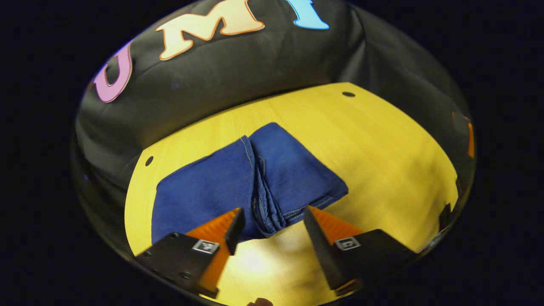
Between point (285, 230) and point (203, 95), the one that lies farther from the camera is point (203, 95).
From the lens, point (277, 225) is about 185 millimetres away.
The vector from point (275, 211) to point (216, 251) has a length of 150 millimetres.
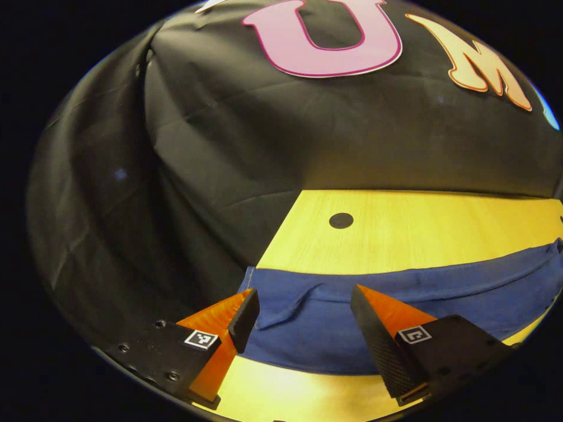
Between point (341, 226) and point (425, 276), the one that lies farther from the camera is point (341, 226).
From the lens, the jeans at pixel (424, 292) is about 158 millimetres away.
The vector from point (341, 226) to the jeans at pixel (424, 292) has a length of 197 millimetres.
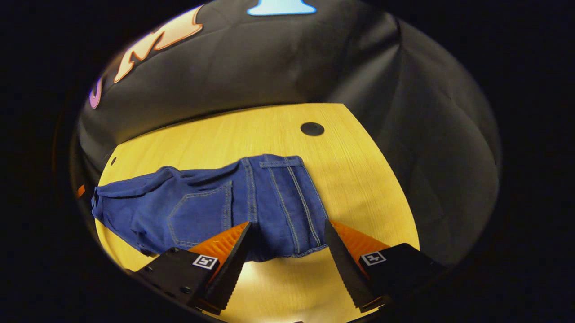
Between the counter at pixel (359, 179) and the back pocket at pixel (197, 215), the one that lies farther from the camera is the counter.
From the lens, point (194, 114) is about 348 millimetres away.
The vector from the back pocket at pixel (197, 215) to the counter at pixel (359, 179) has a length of 271 millimetres.
